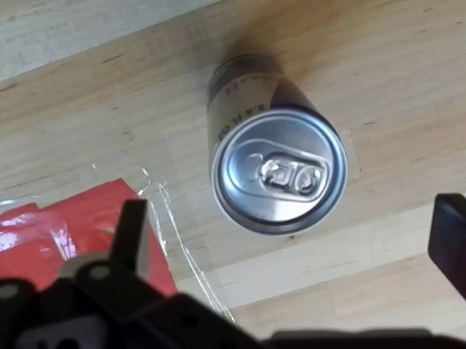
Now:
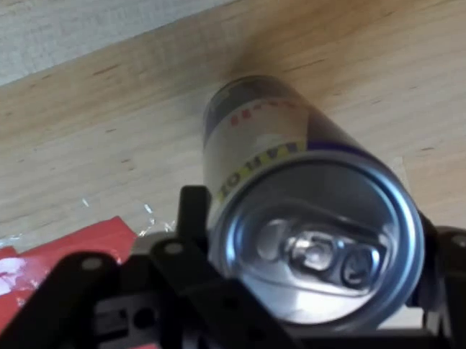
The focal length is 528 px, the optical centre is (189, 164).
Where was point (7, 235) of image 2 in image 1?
[31, 193]
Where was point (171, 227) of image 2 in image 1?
[164, 187]
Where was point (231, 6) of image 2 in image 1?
[212, 8]
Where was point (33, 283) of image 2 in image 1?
[52, 233]
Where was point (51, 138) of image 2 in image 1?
[67, 114]
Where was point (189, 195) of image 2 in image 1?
moved
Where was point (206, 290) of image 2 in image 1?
on the gripper
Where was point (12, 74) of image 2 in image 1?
[36, 62]
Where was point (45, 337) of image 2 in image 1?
on the gripper
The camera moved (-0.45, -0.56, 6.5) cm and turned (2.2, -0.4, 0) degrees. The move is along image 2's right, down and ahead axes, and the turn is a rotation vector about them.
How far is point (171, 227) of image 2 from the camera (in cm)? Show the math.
Same point in image 1: (164, 187)
Lens distortion: small
Corrected for the turn = (164, 187) rotated by (-2.2, 0.4, 0) degrees = (168, 207)
Disparity in y = 207 − 227 = -20 px
Pixels from centre = 207 − 164 = 43 px
Depth = (focal length × move down − pixels from centre × move ahead) / disparity = (528 × (-0.56) − 43 × 6.5) / (-20) = (-295.68 − 279.5) / (-20) = -575.18 / (-20) = 28.8 cm
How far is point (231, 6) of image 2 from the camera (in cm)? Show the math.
Same point in image 1: (212, 8)
Lens distortion: small
Corrected for the turn = (212, 8) rotated by (-2.2, 0.4, 0) degrees = (215, 30)
Disparity in y = 30 − 6 = 24 px
Pixels from centre = 30 − 164 = -134 px
Depth = (focal length × move down − pixels from centre × move ahead) / disparity = (528 × (-0.56) − (-134) × 6.5) / 24 = (-295.68 − (-871)) / 24 = 575.32 / 24 = 24.0 cm
